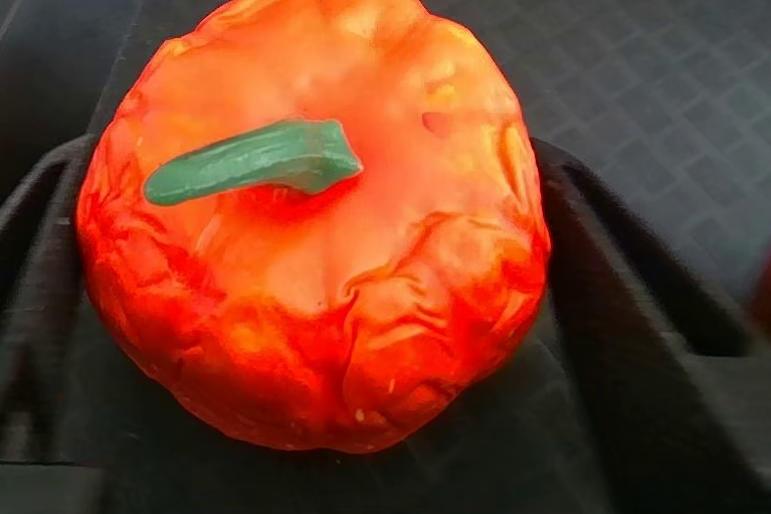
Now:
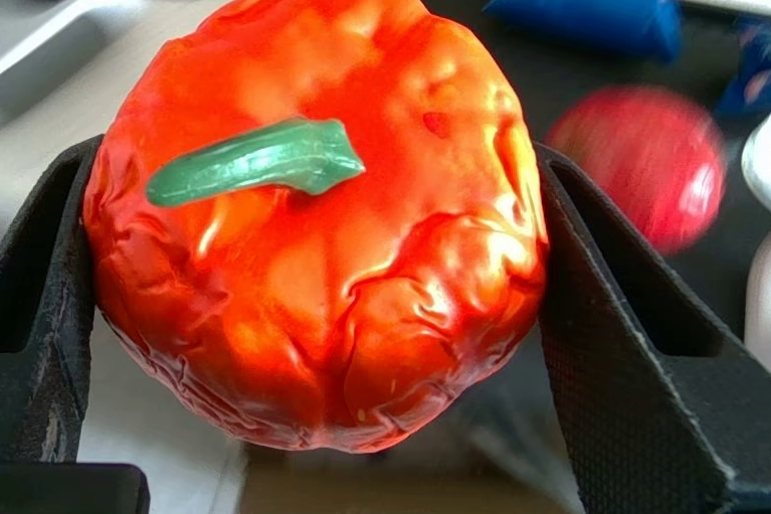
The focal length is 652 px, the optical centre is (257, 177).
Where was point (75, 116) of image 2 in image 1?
out of view
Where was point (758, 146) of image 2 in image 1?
out of view
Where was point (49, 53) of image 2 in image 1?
out of view
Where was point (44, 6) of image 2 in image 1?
out of view
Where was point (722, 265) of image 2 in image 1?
out of view
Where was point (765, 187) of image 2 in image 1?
out of view
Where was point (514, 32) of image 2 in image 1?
out of view
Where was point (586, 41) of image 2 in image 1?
out of view
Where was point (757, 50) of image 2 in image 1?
out of view
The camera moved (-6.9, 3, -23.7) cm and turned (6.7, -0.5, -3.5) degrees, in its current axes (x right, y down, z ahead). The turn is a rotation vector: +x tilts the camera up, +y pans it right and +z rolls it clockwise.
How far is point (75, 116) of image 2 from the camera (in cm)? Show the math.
Same point in image 1: out of view, so can't triangulate
Depth by eye ~ 42.2 cm
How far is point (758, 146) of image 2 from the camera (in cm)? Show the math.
Same point in image 1: out of view, so can't triangulate
Depth by eye ~ 38.2 cm
